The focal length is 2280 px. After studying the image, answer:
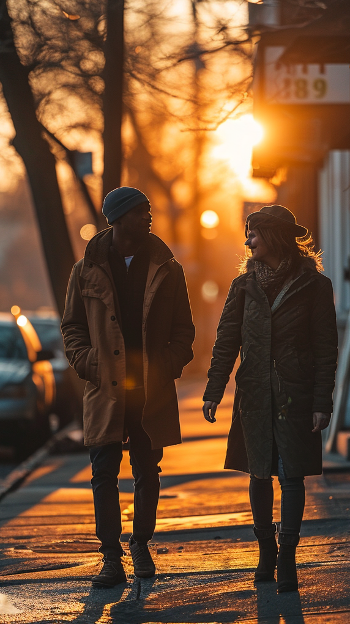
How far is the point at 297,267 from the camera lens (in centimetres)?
1087

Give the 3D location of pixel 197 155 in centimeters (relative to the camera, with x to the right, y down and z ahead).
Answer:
(64, -451, 6574)

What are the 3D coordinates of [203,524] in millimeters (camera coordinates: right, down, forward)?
(193, 1440, 15461)

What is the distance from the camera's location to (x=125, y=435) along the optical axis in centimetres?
1143

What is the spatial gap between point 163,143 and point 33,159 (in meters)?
39.0

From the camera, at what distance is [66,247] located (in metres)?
26.5

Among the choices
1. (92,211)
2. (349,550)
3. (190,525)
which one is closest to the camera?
(349,550)

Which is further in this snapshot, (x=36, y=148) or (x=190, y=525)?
(x=36, y=148)

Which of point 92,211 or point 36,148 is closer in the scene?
point 36,148

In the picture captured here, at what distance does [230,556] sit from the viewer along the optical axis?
12804 millimetres

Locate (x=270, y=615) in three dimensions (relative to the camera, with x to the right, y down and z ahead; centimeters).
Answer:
(41, 130, 973)

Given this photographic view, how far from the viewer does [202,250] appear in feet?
234

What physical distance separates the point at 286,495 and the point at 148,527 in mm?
1271

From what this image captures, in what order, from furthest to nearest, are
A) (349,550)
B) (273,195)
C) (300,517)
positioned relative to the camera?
(273,195), (349,550), (300,517)

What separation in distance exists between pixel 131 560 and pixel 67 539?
1902 millimetres

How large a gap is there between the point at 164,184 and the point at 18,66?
4572 centimetres

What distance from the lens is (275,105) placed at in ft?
72.0

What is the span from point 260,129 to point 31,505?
29.4 ft

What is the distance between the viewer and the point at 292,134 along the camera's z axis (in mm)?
26938

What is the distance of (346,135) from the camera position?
82.0 ft

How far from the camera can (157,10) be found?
67.3 feet

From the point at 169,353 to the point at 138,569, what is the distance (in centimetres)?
114
